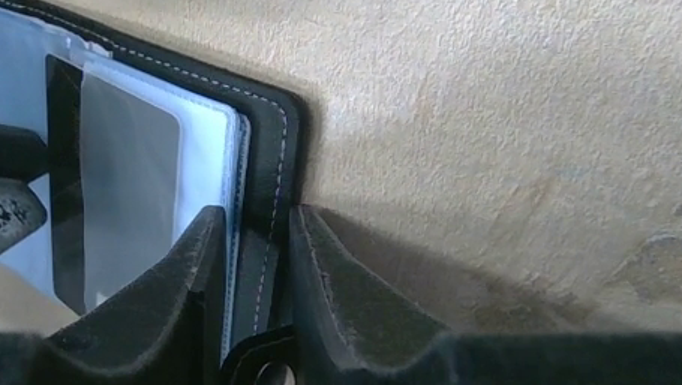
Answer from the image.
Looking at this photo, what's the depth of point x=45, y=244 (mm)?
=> 207 millimetres
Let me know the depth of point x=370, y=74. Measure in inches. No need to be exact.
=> 5 inches
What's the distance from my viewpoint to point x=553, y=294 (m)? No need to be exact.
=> 0.13 metres
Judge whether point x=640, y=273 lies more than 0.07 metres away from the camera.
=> yes
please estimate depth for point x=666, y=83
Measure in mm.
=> 105 millimetres
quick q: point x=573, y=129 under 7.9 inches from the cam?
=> yes
